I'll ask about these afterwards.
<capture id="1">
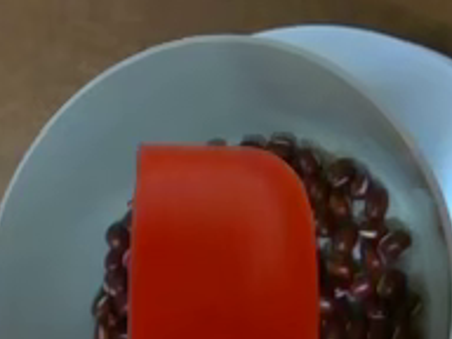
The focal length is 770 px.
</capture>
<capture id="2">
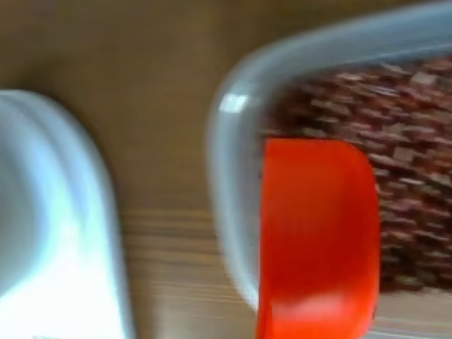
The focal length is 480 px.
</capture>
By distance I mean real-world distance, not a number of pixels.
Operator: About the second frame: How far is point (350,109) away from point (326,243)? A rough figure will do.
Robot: I'd say 10 cm.
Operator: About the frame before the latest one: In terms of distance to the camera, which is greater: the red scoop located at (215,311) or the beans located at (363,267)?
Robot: That would be the beans.
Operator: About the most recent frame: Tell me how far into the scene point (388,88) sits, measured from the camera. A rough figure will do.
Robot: Roughly 18 cm.
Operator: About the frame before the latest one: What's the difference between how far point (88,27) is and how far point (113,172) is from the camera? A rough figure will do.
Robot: Looks like 9 cm.
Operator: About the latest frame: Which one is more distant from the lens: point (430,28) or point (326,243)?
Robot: Point (430,28), by depth.
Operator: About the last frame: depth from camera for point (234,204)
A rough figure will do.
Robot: Roughly 20 cm from the viewpoint.
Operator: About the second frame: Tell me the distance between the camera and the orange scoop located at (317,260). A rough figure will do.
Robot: 10 cm, roughly.
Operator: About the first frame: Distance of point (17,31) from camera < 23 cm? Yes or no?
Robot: no
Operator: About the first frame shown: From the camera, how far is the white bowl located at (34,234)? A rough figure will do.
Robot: That's 20 cm.
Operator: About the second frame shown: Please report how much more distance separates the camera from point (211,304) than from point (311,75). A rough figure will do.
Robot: Around 12 cm, I think.
